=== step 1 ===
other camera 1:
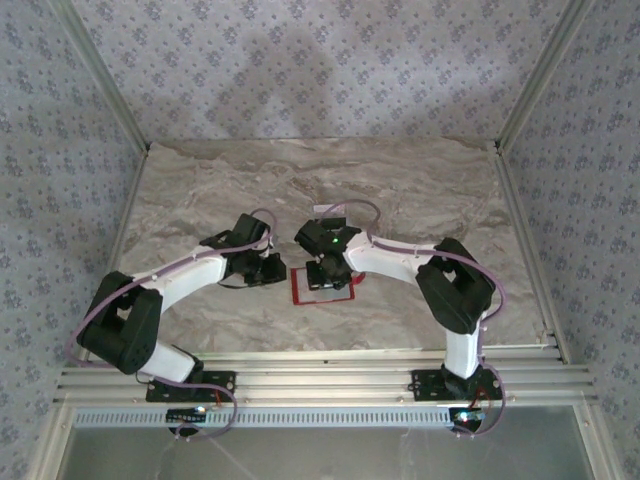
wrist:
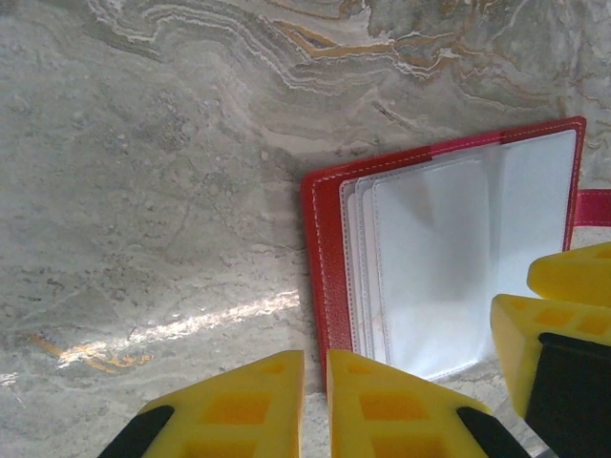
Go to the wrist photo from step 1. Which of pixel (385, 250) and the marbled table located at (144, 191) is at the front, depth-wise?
The marbled table located at (144, 191)
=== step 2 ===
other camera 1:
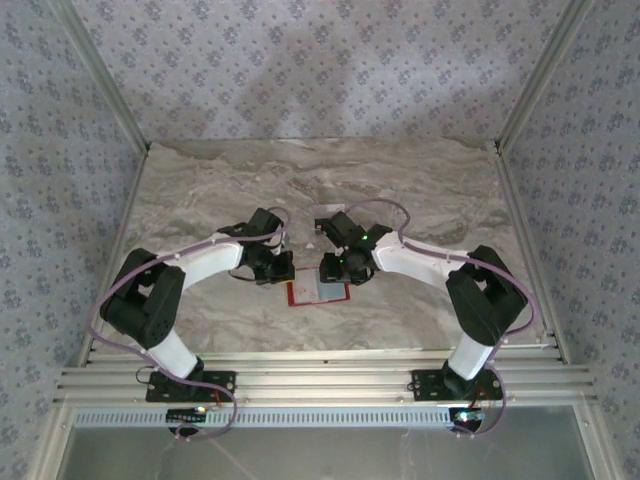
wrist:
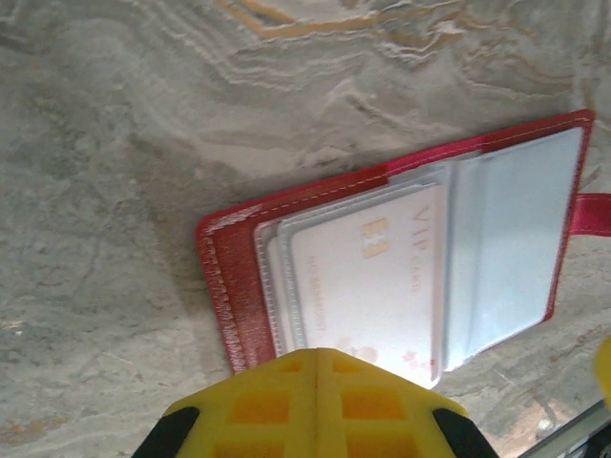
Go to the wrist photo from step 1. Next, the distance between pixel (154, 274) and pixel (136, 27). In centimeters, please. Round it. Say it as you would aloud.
Seven centimetres
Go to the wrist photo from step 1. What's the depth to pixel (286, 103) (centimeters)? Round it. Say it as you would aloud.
Twelve centimetres
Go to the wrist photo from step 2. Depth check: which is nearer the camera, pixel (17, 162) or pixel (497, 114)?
Pixel (17, 162)
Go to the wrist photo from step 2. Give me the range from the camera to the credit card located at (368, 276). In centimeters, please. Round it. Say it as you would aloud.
Twelve centimetres
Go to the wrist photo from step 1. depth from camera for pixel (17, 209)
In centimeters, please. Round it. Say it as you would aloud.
Nine centimetres
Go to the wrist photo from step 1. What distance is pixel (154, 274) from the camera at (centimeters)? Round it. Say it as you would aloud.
Eleven centimetres
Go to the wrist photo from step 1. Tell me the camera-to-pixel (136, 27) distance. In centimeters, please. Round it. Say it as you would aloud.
Ten centimetres
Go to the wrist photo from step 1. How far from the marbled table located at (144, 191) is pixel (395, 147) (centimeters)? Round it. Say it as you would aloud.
Nine centimetres
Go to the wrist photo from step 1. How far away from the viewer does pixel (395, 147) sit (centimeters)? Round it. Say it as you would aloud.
Fourteen centimetres
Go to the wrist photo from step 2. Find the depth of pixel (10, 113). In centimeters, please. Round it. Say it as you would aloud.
Seven centimetres
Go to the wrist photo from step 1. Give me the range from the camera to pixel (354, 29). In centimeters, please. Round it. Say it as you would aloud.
Twelve centimetres
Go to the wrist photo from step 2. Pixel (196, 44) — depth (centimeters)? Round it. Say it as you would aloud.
Eight centimetres
